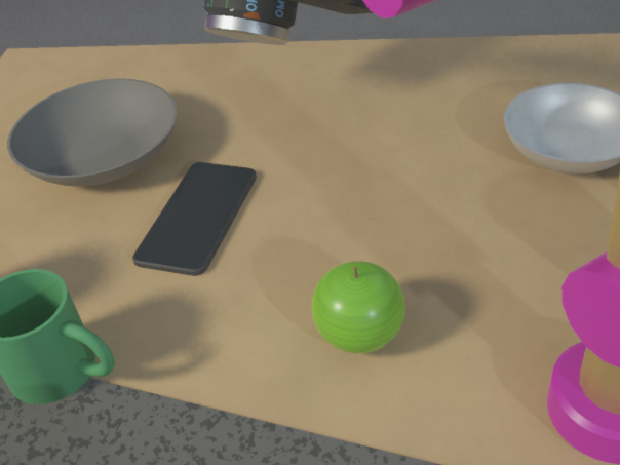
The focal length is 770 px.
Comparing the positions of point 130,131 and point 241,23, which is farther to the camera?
point 130,131

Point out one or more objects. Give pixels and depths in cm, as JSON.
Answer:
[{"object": "mug", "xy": [45, 349], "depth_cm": 54.9}, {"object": "jar", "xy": [247, 14], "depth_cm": 70.4}, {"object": "bowl", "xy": [92, 131], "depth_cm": 84.6}, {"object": "phone", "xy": [195, 219], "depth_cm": 71.6}]

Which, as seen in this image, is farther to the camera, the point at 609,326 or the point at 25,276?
the point at 25,276

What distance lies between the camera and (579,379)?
1.698ft

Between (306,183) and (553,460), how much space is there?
1.163 feet

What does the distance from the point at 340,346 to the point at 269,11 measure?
1.066ft

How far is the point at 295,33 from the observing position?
2.253m

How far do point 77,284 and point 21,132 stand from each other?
219 mm

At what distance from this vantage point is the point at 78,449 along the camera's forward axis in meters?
0.551

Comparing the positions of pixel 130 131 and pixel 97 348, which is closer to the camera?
pixel 97 348

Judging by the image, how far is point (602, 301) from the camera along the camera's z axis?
17.09 inches

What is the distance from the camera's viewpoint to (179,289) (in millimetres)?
662

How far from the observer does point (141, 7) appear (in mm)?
2471

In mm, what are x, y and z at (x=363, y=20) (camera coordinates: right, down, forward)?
(160, -632, 2274)

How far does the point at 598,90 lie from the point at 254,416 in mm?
473

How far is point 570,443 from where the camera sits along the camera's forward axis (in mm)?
517

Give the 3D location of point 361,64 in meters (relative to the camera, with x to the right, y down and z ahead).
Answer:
(0.062, -0.200, 0.907)

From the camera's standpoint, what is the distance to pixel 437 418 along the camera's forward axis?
0.546 m
